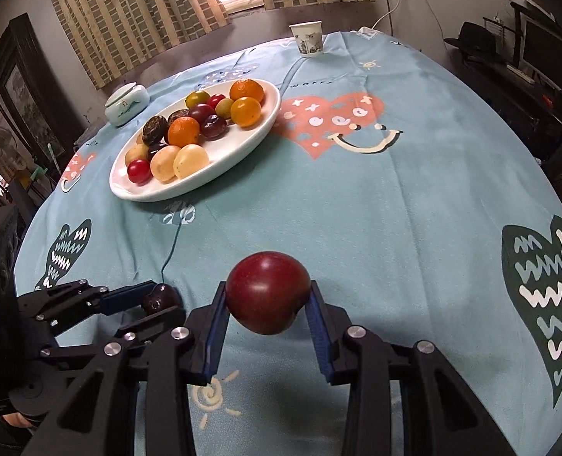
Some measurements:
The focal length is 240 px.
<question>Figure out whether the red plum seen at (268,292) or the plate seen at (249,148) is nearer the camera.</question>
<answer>The red plum.</answer>
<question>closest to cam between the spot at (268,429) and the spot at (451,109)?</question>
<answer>The spot at (268,429).</answer>
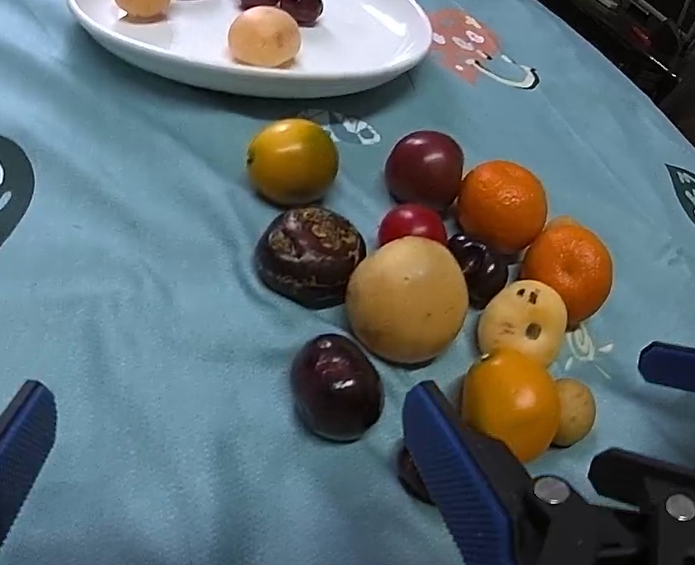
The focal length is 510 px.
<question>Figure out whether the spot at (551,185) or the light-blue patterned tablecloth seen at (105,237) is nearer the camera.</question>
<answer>The light-blue patterned tablecloth seen at (105,237).</answer>
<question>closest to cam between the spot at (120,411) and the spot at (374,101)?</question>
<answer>The spot at (120,411).</answer>
